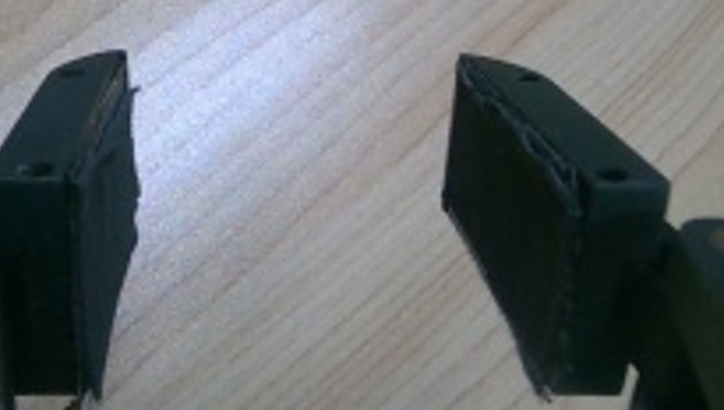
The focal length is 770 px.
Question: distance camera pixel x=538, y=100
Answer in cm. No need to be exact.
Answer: It's 9 cm away.

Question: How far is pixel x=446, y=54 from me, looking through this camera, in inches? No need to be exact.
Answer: Looks like 7 in.

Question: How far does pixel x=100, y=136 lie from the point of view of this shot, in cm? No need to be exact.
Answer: Pixel x=100, y=136 sits about 9 cm away.

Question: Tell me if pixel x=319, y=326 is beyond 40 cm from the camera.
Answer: no

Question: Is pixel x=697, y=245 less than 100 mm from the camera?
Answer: yes

